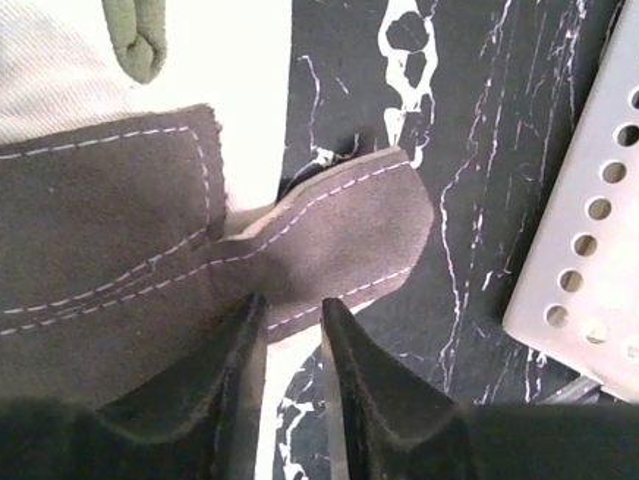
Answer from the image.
Input: depth check: point (x=264, y=57) beyond point (x=389, y=413)?
Output: yes
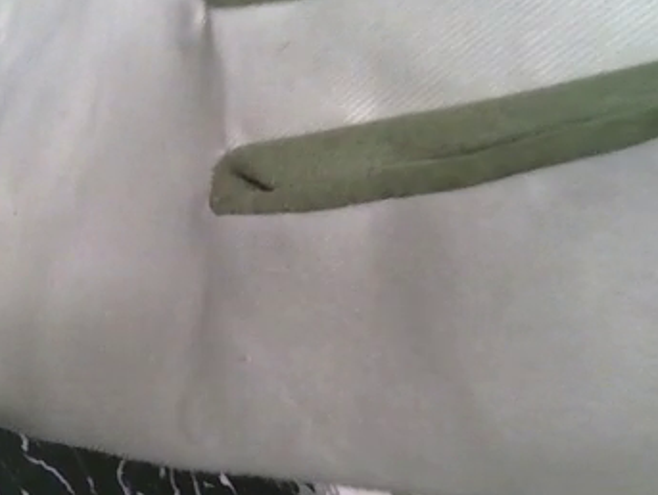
Input: depth check: point (x=8, y=469) beyond point (x=459, y=8)?
Output: yes
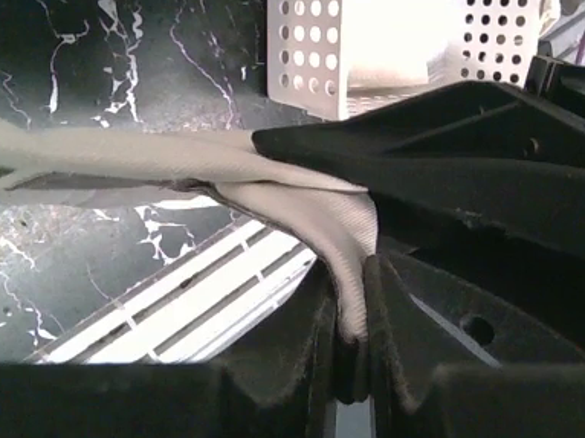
Input: depth check: point (x=74, y=269) beyond point (x=153, y=186)?
Output: yes
